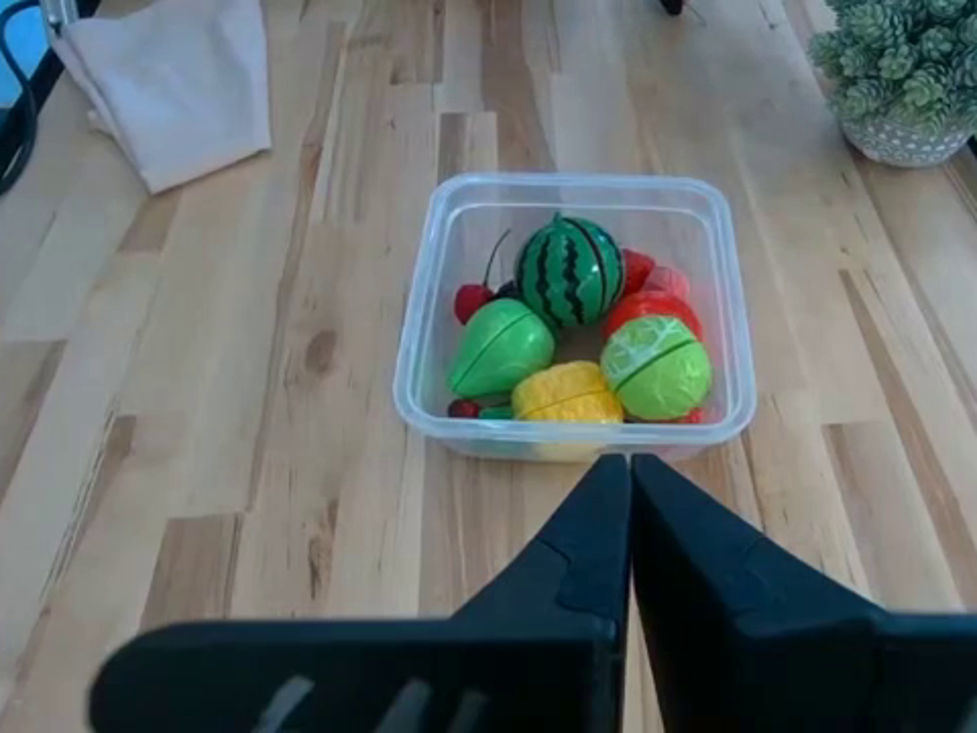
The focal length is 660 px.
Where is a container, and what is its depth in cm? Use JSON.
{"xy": [666, 214], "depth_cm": 39.6}
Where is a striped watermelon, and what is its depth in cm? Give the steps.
Location: (570, 255)
Endpoints: (534, 235), (610, 311)
Apparent span = √((610 − 534)² + (311 − 235)²) = 107 px
Physical span ≈ 6.3 cm
Distance = focal length × physical span / apparent span = 660 × 6.3 / 107 = 38.9 cm
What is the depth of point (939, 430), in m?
0.37
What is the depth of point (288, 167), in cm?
48.5
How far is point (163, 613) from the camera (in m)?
0.31
